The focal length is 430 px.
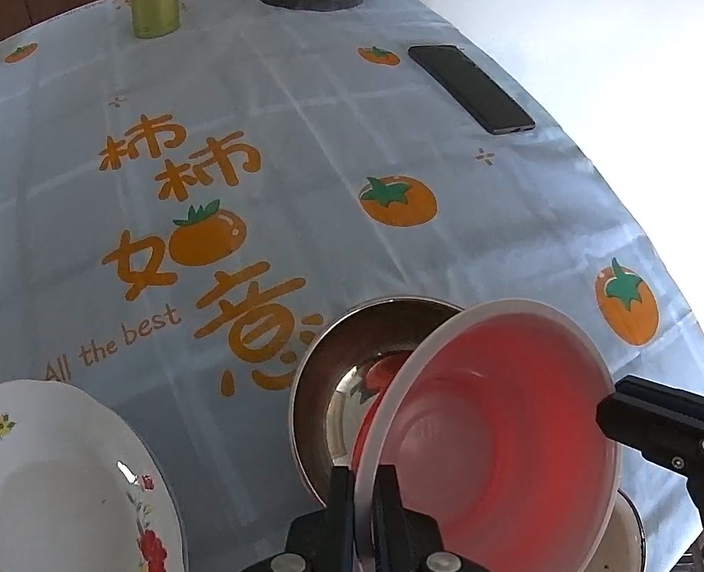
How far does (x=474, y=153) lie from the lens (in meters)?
0.391

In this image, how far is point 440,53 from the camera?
0.472 meters

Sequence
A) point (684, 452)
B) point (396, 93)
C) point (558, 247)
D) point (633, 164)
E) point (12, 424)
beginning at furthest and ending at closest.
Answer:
point (633, 164), point (396, 93), point (558, 247), point (12, 424), point (684, 452)

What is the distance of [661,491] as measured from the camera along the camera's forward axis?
25.5cm

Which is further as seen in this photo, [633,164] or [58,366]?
[633,164]

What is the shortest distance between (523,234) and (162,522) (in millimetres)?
339

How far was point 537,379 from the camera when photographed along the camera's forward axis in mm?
155

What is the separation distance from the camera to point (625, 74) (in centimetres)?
121.1

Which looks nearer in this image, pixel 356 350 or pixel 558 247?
pixel 356 350

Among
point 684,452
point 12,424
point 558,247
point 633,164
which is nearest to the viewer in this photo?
point 684,452

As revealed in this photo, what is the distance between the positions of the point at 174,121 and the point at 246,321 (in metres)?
0.219

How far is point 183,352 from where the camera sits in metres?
0.252

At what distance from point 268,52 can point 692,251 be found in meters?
1.378

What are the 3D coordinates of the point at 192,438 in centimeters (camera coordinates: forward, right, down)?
(22.7, -9.4, 8.6)

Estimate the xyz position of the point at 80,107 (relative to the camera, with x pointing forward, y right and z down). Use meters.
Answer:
(0.357, -0.276, -0.200)

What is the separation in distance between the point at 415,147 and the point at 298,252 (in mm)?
160

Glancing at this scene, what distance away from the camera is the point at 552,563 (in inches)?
5.00

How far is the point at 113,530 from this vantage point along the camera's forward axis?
0.178m

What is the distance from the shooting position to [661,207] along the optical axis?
4.023ft

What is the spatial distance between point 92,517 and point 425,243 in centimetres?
29.1

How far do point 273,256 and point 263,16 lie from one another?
39.2cm

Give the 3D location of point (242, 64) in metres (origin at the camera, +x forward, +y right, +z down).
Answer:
(0.413, -0.115, -0.245)
